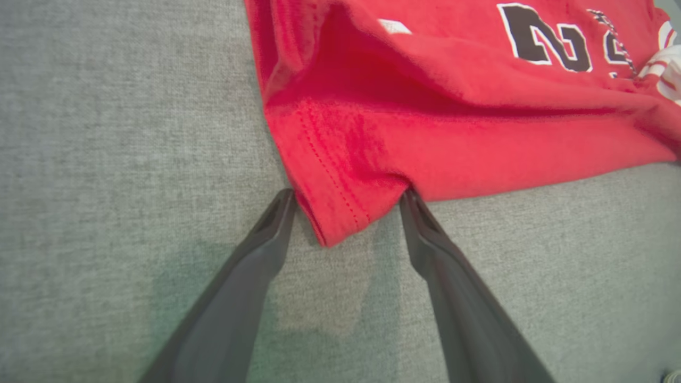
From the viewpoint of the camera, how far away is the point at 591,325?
137 mm

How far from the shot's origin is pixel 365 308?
0.10m

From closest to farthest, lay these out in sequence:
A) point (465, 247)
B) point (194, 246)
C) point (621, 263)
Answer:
point (194, 246) < point (465, 247) < point (621, 263)

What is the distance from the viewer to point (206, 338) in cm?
5.5

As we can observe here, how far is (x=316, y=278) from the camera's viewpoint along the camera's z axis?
9.5cm

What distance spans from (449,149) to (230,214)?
0.09 m

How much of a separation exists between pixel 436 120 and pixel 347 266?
76mm

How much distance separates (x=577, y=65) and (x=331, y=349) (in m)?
0.21

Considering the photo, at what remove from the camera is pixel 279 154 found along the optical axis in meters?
0.10

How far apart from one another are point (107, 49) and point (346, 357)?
0.14 metres

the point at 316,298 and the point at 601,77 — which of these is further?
the point at 601,77

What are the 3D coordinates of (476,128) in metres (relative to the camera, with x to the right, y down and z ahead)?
(0.067, -0.027, 0.125)

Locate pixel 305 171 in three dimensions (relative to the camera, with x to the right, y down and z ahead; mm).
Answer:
(-12, -5, 96)

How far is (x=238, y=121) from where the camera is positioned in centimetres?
9.4

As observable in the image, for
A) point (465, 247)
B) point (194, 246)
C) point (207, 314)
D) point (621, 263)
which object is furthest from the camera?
point (621, 263)

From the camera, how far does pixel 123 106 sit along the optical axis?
0.275 ft

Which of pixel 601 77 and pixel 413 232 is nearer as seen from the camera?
pixel 413 232

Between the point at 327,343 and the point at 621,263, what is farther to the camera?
the point at 621,263

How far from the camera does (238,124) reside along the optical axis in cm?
9.4

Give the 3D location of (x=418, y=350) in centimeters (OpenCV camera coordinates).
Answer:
(3.2, 6.7, 10.4)

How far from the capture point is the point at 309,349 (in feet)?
0.30

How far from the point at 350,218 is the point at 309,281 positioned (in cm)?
2.7

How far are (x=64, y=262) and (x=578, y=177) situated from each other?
230 millimetres
